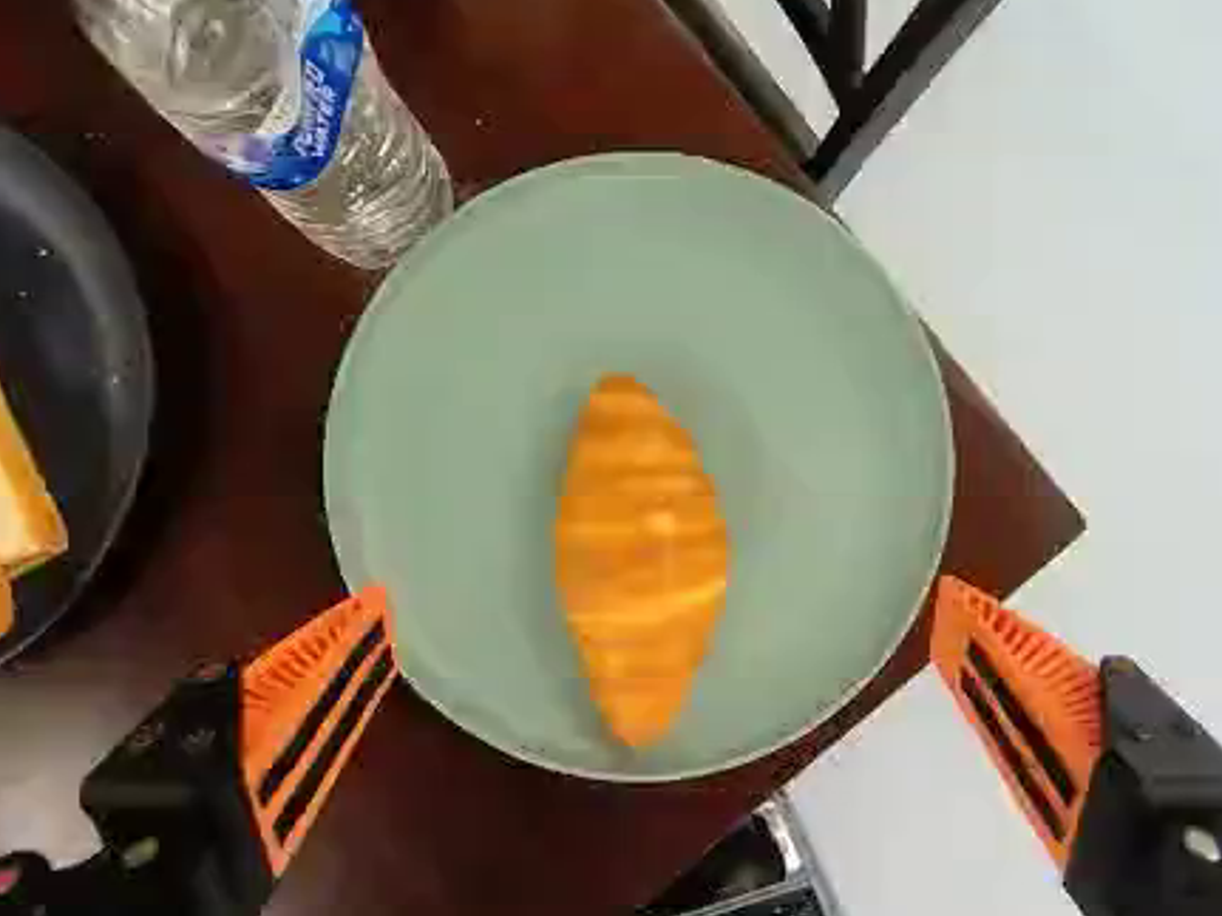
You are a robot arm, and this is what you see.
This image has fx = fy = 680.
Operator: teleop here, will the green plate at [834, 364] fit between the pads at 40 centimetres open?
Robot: Yes
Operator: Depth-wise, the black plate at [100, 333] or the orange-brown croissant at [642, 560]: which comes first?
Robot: The orange-brown croissant
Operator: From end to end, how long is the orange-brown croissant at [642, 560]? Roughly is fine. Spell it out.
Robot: Fourteen centimetres
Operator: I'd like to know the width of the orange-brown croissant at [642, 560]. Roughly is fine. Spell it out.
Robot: Six centimetres
